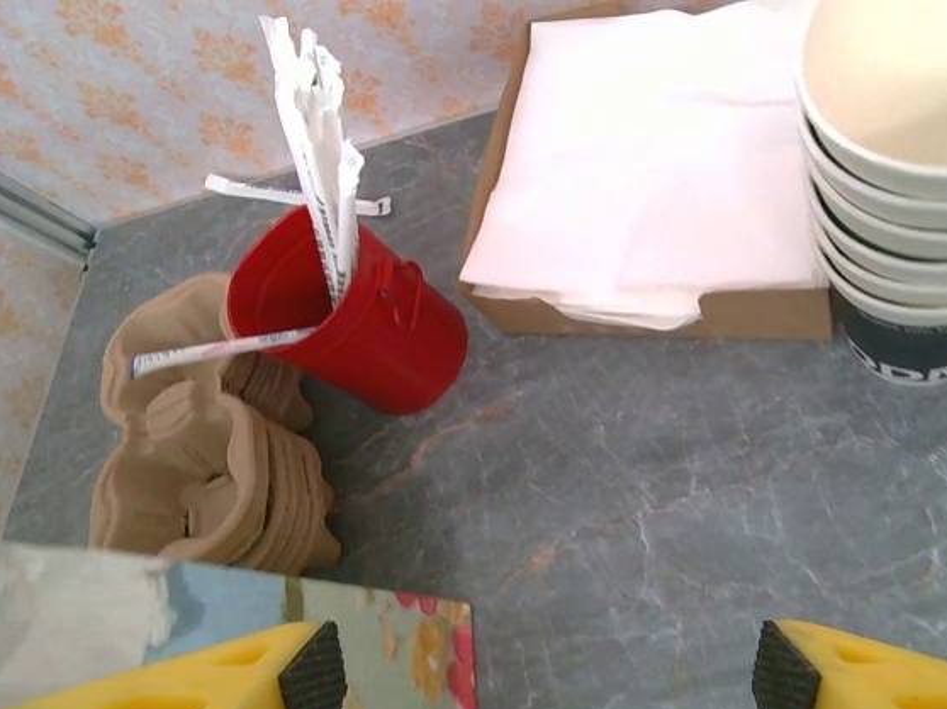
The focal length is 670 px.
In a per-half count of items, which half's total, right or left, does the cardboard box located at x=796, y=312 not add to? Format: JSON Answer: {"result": "left"}
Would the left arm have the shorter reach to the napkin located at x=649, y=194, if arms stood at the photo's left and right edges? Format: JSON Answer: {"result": "no"}
